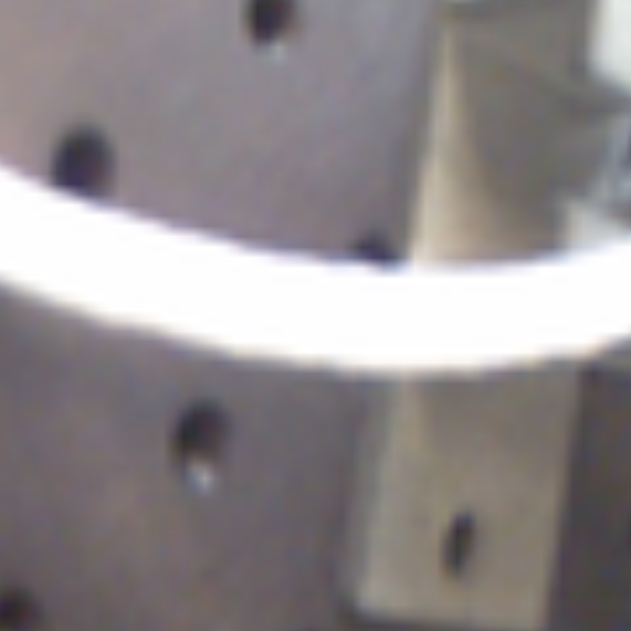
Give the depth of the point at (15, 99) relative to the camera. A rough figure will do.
about 0.10 m
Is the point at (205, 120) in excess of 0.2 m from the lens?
no
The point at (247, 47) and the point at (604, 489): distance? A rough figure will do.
about 0.06 m
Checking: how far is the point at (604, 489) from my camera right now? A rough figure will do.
about 0.14 m
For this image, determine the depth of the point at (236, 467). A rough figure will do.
about 0.11 m
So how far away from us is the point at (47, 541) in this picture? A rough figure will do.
about 0.10 m
